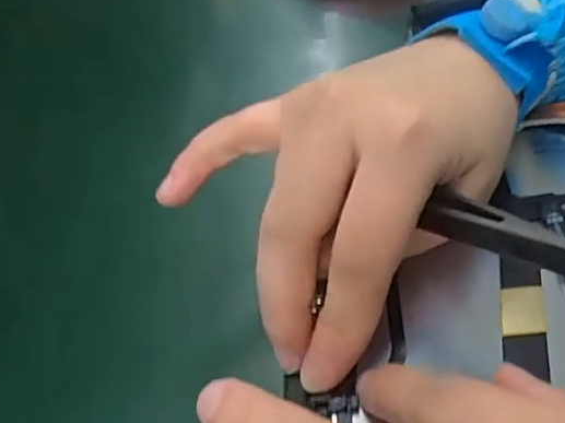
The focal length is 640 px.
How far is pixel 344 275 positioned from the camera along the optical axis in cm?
17.0

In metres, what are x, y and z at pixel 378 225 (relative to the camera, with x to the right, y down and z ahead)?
(0.027, 0.004, 0.169)

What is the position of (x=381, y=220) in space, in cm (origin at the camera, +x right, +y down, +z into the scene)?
(2.8, 0.2, 16.9)

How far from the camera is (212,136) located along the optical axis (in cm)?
21.0

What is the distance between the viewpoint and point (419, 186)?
0.169 metres

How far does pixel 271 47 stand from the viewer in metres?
0.380

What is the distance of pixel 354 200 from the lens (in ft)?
0.562

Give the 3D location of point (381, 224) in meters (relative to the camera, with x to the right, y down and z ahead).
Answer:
(0.028, 0.003, 0.169)

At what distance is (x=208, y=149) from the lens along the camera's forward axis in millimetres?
209

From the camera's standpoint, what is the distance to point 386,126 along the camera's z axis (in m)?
0.169

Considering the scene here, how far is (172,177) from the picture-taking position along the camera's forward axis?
205 mm

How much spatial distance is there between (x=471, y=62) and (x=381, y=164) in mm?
61

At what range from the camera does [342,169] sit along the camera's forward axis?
17.3 centimetres
